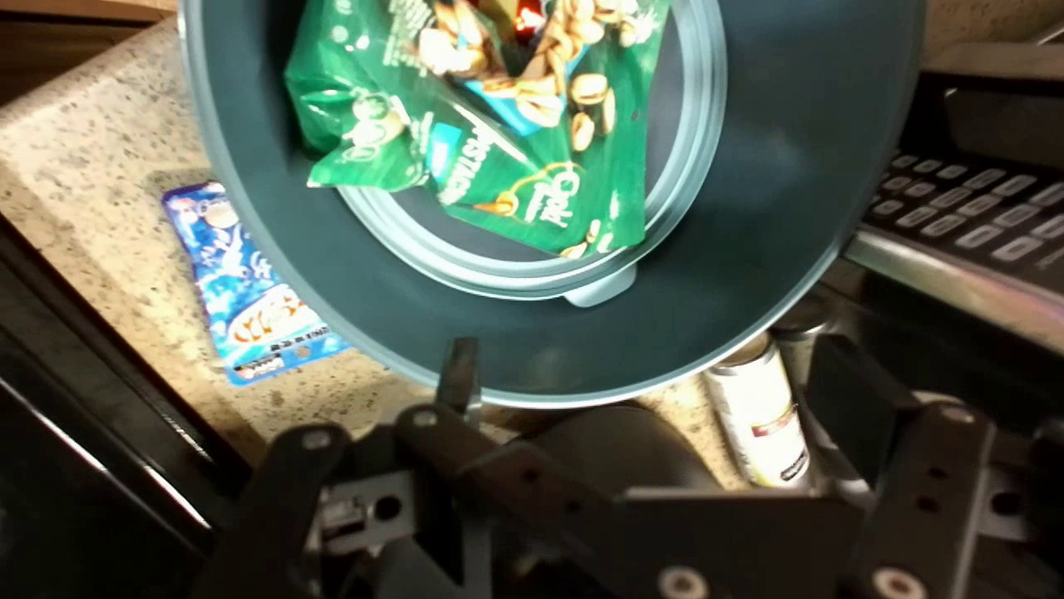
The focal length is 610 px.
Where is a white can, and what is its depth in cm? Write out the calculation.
Location: (761, 416)
Endpoints: (721, 429), (794, 404)
Span in pixels = sqrt((794 - 721)**2 + (429 - 404)**2) = 77 px
True span ~ 5.8 cm
Depth = focal length * true span / span in pixels = 610 * 5.8 / 77 = 45.9 cm
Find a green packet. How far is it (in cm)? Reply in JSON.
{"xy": [515, 182], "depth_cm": 27.0}
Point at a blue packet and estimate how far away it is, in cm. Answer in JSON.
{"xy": [248, 290], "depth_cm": 34.1}
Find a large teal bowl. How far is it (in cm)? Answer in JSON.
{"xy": [797, 165], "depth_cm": 30.5}
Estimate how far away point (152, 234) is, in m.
0.33
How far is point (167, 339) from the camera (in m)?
0.36
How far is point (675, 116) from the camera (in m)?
0.34
